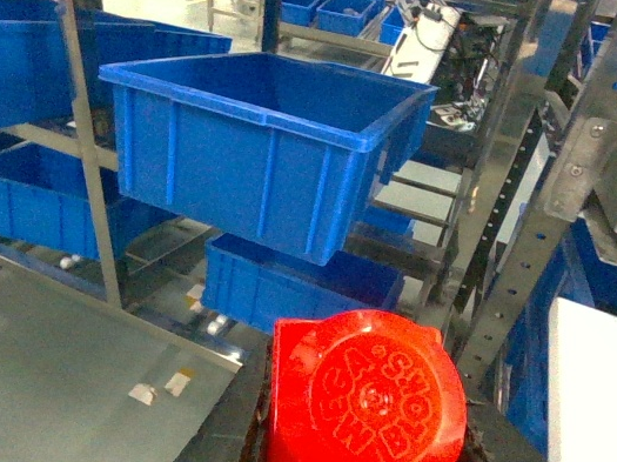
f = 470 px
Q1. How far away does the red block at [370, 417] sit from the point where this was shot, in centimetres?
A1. It's about 7.3 cm away.

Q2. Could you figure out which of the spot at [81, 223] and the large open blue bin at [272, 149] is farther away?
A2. The spot at [81, 223] is further.

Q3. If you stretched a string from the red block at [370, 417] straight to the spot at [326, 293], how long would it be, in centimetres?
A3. Close to 90.6 cm.

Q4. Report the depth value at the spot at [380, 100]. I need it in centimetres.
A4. I'd estimate 94.7 cm.

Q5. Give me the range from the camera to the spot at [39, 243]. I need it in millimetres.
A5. Looks like 1215 mm.

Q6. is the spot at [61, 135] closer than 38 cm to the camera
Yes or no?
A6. No.

